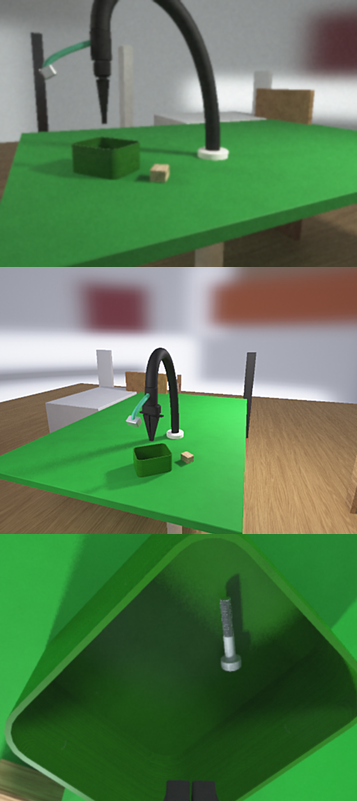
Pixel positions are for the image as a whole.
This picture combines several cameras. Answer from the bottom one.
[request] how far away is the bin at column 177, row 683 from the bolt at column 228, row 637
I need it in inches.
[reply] Around 1.8 inches.
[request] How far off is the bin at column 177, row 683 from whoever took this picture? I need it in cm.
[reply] Around 25.6 centimeters.
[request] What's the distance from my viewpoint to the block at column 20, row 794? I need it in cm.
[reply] Around 26.7 centimeters.
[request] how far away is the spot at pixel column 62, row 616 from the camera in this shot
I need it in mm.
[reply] Around 237 millimeters.
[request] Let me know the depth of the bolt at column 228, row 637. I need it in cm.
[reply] Around 23.3 centimeters.
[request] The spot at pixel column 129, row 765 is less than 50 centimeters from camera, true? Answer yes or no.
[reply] Yes.
